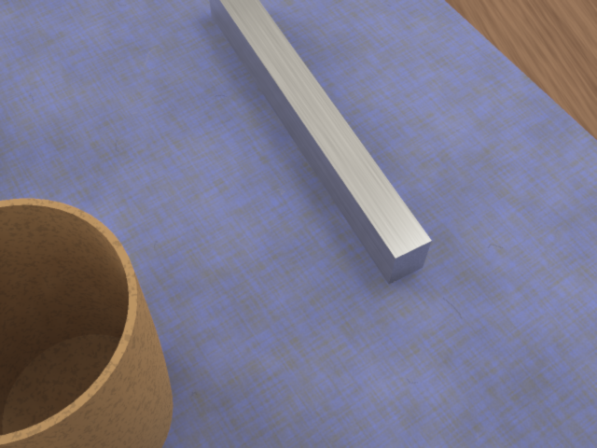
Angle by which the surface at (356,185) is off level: 0 deg
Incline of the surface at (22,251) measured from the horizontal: 89 deg
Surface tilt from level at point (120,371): 90 deg
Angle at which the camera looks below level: 59 deg
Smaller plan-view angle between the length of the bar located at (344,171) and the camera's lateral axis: 62 deg
